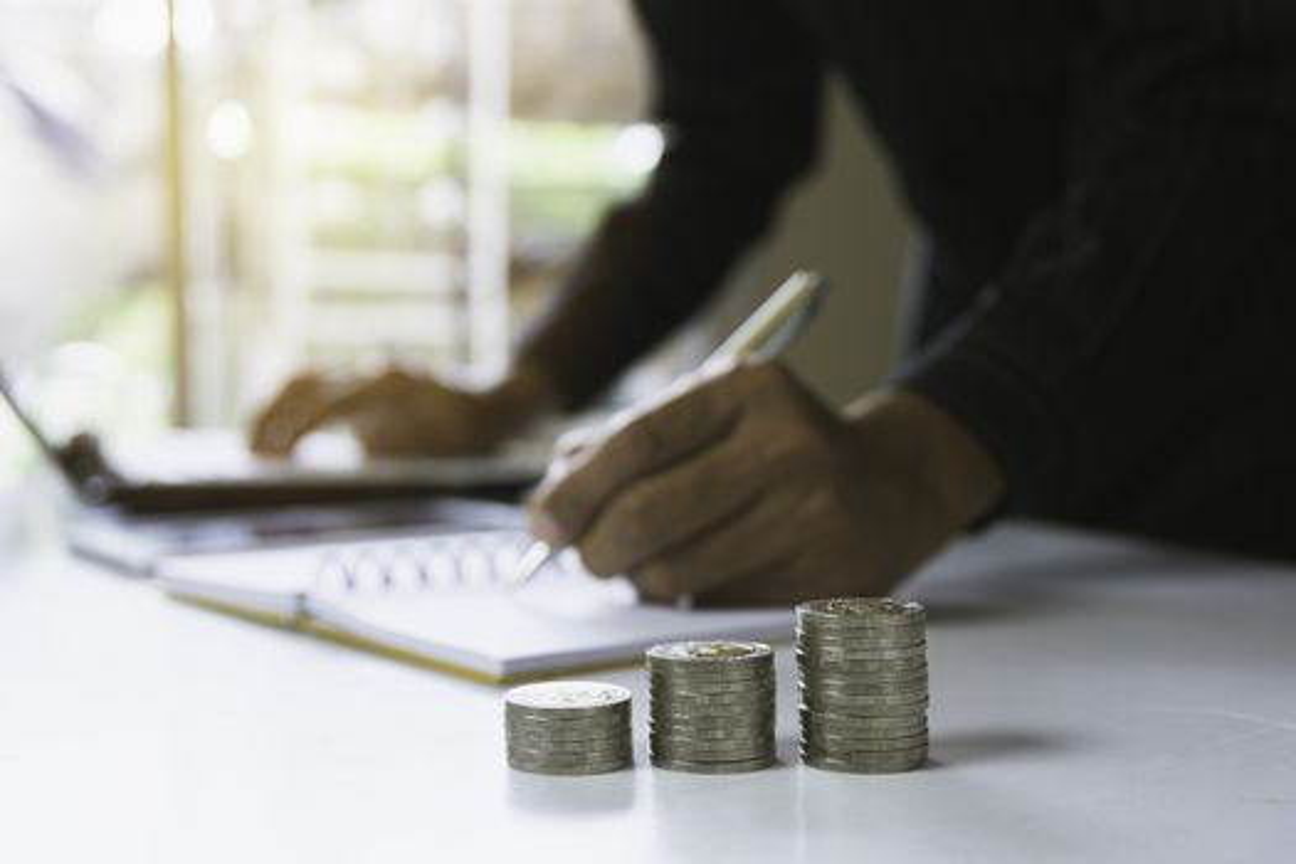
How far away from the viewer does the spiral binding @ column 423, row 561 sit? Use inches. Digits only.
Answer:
30.4
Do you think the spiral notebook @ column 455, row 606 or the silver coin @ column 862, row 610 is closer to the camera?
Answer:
silver coin
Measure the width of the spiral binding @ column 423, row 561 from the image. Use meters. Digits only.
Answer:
0.013
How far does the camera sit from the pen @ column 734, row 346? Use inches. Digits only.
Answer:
30.8
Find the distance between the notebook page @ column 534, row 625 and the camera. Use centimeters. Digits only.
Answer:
67.1
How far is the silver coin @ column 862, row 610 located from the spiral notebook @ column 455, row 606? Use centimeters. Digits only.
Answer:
16.4
